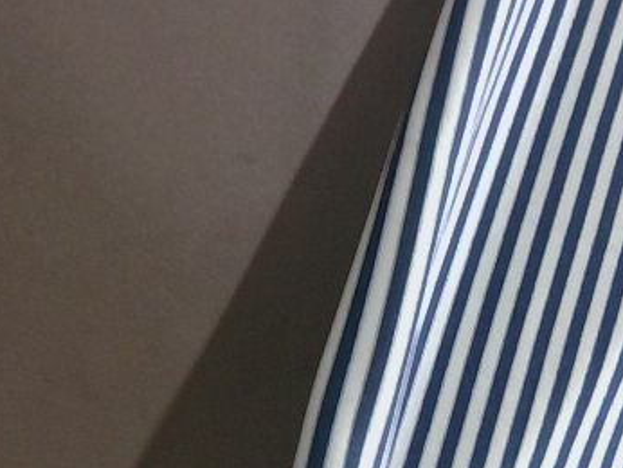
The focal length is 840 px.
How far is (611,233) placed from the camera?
19.2cm

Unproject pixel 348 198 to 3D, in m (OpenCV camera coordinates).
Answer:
(0.008, -0.008, 0.180)

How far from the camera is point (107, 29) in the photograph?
0.164 metres

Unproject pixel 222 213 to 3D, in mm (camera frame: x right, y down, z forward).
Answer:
(-18, -4, 172)

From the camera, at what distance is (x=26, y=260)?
162 mm

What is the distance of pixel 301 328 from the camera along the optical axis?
179 millimetres

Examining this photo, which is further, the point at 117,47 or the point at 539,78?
the point at 539,78

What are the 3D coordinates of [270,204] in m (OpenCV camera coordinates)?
(-0.009, -0.006, 0.175)

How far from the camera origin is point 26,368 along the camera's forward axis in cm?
16.3

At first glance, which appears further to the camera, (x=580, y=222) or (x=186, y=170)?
(x=580, y=222)

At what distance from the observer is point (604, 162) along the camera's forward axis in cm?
19.2

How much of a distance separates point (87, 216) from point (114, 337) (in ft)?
0.082

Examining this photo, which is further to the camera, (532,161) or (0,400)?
(532,161)

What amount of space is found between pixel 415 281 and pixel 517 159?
0.040 meters

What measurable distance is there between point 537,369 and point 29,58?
125 mm

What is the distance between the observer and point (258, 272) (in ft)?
0.575

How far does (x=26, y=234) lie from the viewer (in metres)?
0.161

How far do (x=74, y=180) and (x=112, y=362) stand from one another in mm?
38

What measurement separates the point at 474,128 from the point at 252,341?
2.54 inches

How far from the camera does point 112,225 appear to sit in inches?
6.54

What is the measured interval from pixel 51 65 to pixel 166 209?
36 millimetres
